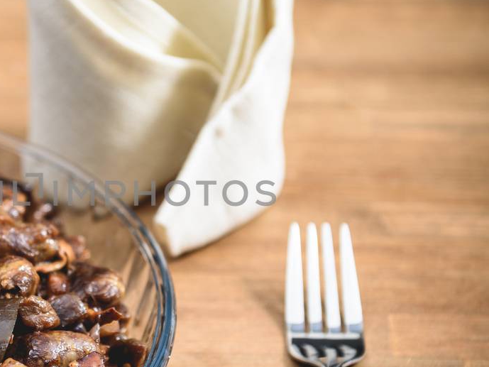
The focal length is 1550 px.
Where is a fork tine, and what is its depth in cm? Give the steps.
Pixel: (329, 280)
Opposite edges: (324, 221), (333, 331)
Apparent span = sqrt((333 - 324)^2 + (331 - 221)^2) = 110 px
Physical span ≈ 3.7 cm
Depth = focal length * physical span / apparent span = 1550 * 3.7 / 110 = 52.1 cm
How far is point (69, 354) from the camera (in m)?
0.454
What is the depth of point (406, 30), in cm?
75.7
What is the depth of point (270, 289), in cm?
54.7
